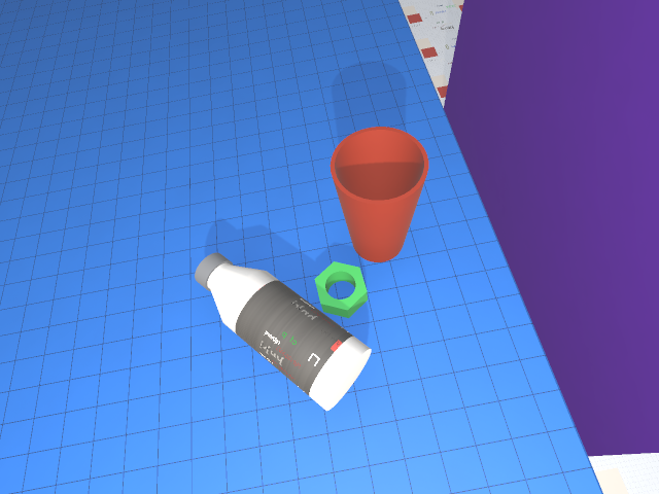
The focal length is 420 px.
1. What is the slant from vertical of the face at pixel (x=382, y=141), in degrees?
6 deg
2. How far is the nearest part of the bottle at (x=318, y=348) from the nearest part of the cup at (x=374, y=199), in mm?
64 mm
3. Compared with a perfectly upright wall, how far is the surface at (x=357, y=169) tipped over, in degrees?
5 deg
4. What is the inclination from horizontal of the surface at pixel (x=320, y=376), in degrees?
29 deg
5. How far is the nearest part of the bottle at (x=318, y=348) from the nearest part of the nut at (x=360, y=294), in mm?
7 mm
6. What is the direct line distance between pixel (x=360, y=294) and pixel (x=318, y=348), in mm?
67 mm
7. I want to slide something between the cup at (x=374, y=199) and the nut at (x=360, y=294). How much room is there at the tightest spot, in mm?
15 mm
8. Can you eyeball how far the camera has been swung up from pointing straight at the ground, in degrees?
28 deg
